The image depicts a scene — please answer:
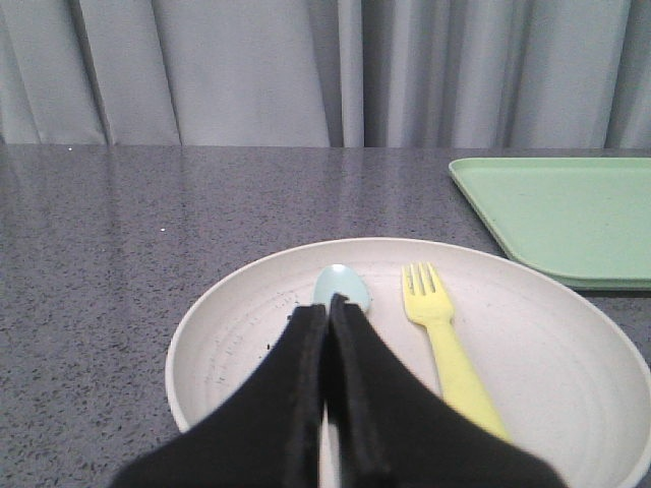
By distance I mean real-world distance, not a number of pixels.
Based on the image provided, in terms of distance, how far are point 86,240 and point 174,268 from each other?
92 mm

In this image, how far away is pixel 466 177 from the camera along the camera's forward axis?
52.1 cm

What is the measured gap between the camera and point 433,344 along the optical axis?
246 millimetres

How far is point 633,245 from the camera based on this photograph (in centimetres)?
36.3

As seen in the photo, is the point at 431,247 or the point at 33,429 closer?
the point at 33,429

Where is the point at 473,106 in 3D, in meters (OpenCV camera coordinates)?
(0.188, -0.147, 0.638)

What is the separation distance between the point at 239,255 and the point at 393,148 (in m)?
0.34

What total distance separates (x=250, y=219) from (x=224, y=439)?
14.18 inches

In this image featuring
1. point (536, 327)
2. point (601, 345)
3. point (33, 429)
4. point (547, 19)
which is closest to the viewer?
point (33, 429)

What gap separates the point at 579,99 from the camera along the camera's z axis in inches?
24.79

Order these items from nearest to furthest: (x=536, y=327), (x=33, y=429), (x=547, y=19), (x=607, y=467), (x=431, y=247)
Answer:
(x=607, y=467)
(x=33, y=429)
(x=536, y=327)
(x=431, y=247)
(x=547, y=19)

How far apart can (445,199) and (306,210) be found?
0.426 ft

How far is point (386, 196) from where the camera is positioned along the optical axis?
0.47 meters

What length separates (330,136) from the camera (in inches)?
26.04

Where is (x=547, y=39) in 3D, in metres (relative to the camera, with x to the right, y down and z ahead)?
(0.270, -0.222, 0.612)

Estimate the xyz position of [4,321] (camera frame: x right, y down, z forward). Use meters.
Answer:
(-0.180, 0.056, 0.281)

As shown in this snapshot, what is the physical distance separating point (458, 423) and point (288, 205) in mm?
387

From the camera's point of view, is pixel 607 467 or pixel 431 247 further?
pixel 431 247

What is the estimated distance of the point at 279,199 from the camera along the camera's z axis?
465mm

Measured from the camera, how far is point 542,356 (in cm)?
24.6

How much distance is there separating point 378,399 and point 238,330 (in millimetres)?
193

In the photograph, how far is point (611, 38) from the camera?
1.954 feet

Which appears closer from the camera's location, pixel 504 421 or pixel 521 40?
pixel 504 421
